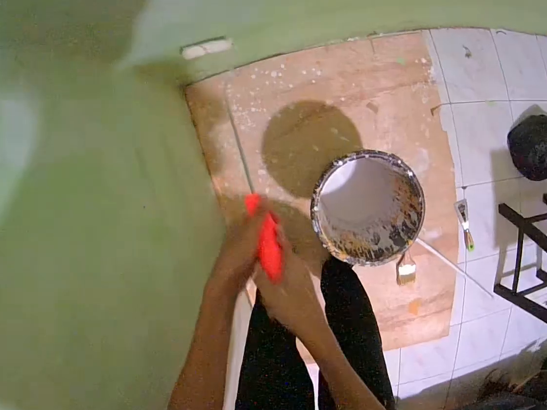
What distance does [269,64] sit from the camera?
937 mm

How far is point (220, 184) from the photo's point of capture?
3.420ft

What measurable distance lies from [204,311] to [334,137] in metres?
0.775

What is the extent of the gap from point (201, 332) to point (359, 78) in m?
0.904

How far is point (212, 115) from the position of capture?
99.4 cm

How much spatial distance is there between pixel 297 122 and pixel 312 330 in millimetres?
772

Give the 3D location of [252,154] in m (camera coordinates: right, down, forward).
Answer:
(-0.070, -0.172, 1.022)

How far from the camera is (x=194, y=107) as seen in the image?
98.7cm

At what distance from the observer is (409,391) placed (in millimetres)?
1172

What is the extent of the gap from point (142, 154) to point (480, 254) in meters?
1.230

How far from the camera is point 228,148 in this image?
1031 millimetres

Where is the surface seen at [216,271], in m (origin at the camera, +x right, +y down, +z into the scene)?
(-0.071, 0.083, 0.366)

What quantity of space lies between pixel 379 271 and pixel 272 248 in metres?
0.806

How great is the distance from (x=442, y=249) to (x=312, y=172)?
22.81 inches

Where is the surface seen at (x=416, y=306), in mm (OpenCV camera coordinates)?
(594, 391, 1089)

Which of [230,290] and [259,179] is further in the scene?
[259,179]

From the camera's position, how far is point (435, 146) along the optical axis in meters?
0.935

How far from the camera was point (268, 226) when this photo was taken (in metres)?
0.403

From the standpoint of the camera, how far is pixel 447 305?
1.069 m
